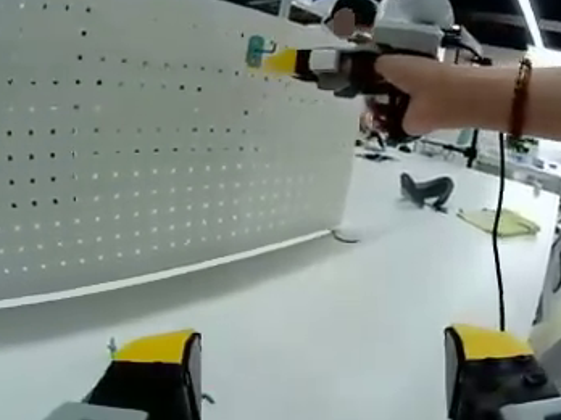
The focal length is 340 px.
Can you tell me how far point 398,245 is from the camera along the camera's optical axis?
2.178 ft

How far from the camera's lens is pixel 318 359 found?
0.346 metres

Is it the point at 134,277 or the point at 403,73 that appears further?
the point at 134,277

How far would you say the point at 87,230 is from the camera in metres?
0.360

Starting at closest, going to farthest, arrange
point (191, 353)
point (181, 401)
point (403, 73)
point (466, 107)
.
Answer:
1. point (181, 401)
2. point (191, 353)
3. point (466, 107)
4. point (403, 73)

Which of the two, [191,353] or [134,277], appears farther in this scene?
[134,277]

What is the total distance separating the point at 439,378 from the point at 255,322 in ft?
0.734

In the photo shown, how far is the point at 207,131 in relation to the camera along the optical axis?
42.5cm

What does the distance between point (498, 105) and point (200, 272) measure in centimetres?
42.9

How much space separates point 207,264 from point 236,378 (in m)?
0.225

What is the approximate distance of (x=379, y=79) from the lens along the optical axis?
293 millimetres

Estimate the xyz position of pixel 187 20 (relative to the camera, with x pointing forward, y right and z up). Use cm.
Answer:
(34.7, -11.5, 21.9)

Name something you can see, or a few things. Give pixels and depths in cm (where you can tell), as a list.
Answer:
- hook (258, 53)
- bench (292, 327): 39.7 cm

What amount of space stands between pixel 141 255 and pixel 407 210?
0.723 meters

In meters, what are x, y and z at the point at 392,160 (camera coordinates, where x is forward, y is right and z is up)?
(1.681, 0.577, 0.254)

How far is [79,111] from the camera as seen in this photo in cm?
30.8

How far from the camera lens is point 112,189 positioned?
36.6 centimetres

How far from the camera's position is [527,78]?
0.190 metres
